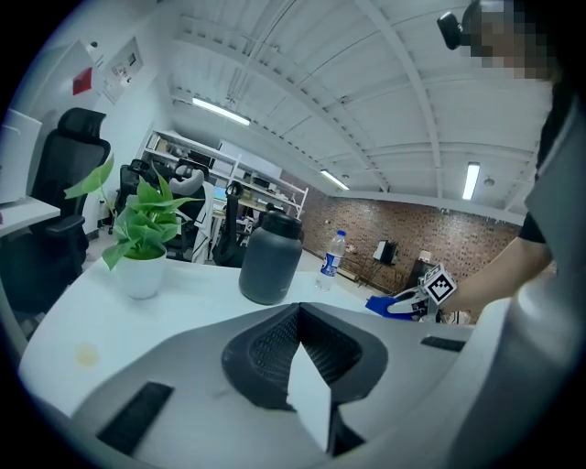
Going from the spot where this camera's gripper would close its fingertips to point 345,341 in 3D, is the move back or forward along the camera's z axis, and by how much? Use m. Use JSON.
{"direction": "back", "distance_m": 0.050}

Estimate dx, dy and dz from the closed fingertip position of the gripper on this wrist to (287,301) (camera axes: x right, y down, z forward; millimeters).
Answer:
(-28, 135, 243)

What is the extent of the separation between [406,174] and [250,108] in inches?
149.54

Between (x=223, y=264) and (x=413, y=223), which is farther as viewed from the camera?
(x=413, y=223)

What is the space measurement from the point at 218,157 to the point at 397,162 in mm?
4100

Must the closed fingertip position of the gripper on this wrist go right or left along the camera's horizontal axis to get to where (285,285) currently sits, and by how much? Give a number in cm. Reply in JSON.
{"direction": "left", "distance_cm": 3.2}

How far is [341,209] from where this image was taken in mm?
4611

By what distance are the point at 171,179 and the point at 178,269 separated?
1085 millimetres

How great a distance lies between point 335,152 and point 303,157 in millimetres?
964

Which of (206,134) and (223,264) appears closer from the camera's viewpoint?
(223,264)

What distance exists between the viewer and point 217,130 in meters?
2.81

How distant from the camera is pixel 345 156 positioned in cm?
306.5

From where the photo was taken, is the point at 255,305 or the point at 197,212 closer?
the point at 255,305

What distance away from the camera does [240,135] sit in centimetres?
309.7

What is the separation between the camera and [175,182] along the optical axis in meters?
0.88

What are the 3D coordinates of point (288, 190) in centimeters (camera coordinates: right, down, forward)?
(-19.1, -125.7, 400.7)

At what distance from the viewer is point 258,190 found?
3095 millimetres

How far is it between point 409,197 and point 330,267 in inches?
160.49

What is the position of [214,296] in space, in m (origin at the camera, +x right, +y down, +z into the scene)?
(-0.179, 0.141, 0.265)

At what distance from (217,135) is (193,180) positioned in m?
3.19

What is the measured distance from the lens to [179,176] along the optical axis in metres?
0.92

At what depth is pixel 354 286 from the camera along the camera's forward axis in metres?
2.86

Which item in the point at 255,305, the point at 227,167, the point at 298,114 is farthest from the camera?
the point at 227,167

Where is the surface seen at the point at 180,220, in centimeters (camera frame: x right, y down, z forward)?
(-105.1, -11.7, 105.2)

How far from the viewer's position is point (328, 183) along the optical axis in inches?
186.38

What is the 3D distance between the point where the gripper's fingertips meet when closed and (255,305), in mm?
238

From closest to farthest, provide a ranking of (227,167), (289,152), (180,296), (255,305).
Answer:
(180,296)
(255,305)
(289,152)
(227,167)
